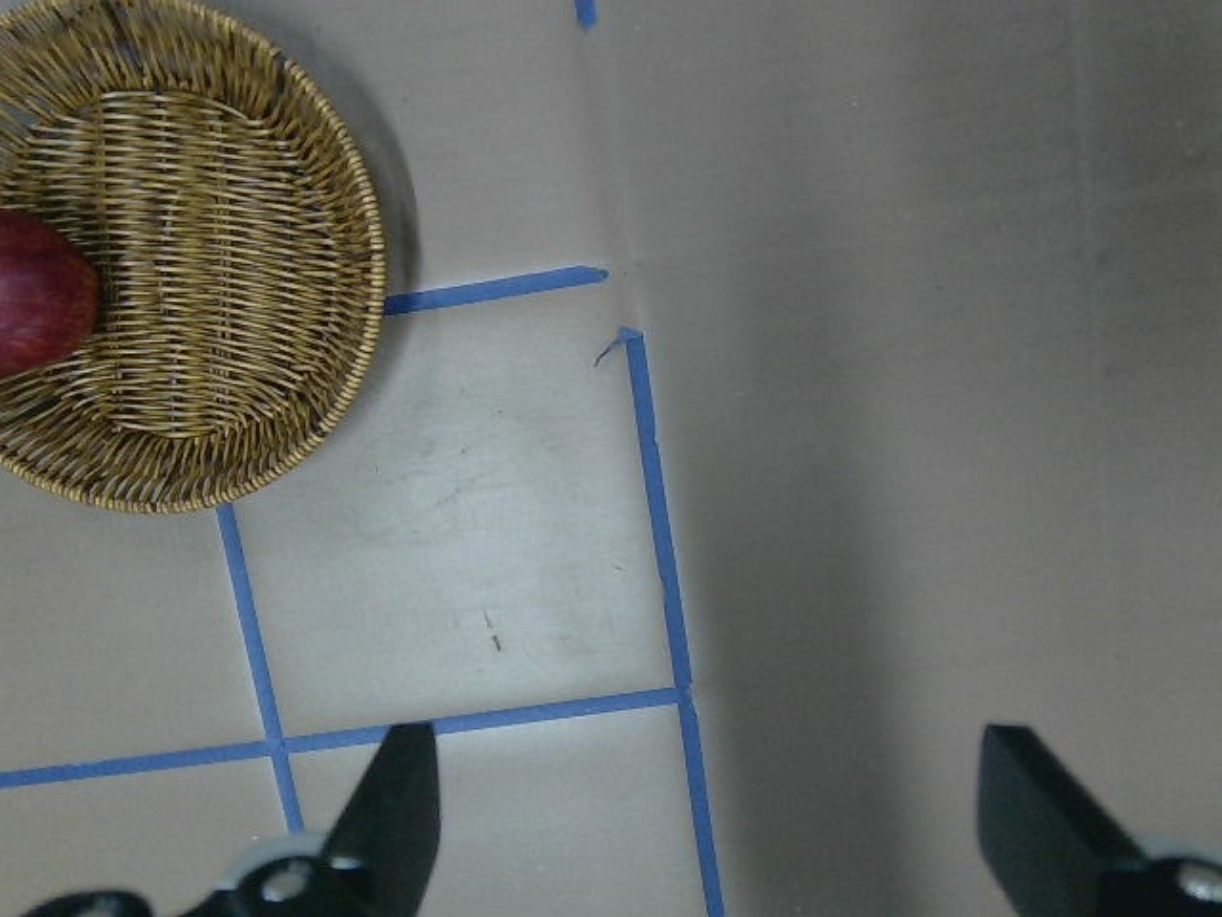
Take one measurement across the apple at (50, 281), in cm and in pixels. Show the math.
Actual span: about 6.4 cm
Edge pixels: (50, 228), (50, 362)
Apparent span = 362 - 228 = 134 px
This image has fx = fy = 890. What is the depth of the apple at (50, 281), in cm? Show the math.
Depth = focal length * actual span / apparent span = 890 * 6.4 / 134 = 42.5 cm
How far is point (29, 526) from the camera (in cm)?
48.8
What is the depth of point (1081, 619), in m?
0.481
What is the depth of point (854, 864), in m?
0.507
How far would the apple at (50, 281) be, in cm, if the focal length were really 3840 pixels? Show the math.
Depth = focal length * actual span / apparent span = 3840 * 6.4 / 134 = 183.4 cm
